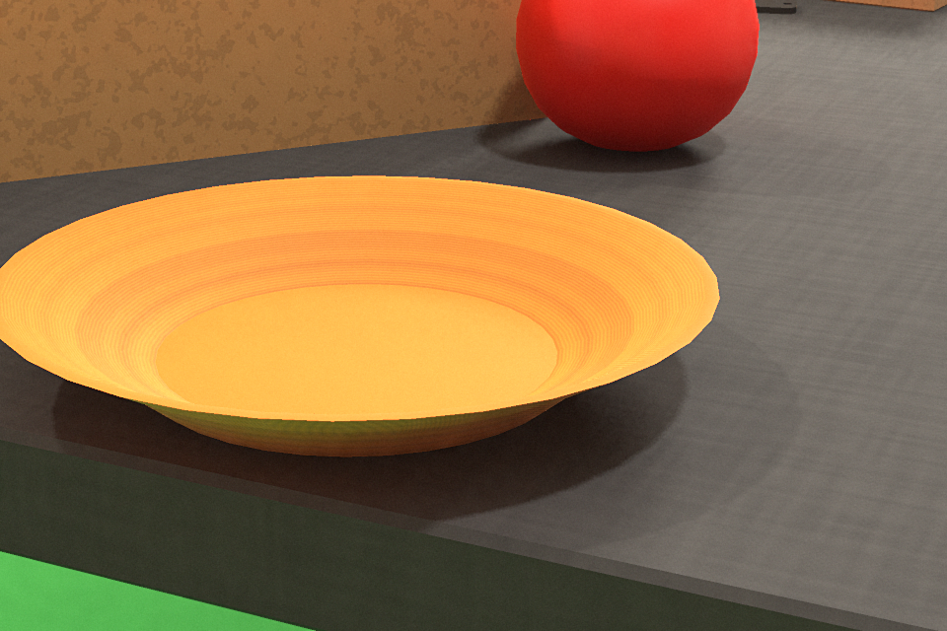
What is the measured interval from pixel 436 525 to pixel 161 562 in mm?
65

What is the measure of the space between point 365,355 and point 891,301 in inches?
5.45

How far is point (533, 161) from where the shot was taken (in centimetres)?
56.9

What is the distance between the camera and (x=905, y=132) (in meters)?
0.61

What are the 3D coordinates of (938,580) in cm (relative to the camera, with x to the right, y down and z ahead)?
(8.2, 4.7, 31.4)

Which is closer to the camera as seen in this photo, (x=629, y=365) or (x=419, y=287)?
(x=629, y=365)

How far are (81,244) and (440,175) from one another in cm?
15.6

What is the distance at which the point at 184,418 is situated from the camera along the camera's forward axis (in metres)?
0.35

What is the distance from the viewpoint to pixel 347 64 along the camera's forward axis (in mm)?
581

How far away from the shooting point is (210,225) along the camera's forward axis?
17.69 inches

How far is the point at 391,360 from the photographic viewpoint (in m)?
0.40

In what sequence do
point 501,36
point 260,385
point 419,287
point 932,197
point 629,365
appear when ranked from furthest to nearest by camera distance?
point 501,36 → point 932,197 → point 419,287 → point 260,385 → point 629,365

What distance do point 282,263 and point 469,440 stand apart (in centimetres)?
10.3

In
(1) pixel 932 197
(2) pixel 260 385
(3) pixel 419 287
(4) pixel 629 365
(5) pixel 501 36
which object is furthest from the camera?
(5) pixel 501 36

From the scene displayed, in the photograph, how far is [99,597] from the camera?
2.08 m

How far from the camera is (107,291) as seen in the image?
41.4 centimetres

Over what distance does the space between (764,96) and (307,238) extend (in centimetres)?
25.7

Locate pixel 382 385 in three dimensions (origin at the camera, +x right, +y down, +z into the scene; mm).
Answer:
(-20, 15, 384)

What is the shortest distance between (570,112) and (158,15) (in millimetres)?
131

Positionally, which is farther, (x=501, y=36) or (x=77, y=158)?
(x=501, y=36)

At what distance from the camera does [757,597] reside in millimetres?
309

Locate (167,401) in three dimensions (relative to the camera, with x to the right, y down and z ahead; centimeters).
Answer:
(-5.6, 1.6, 33.0)

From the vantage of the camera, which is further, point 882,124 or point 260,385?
point 882,124
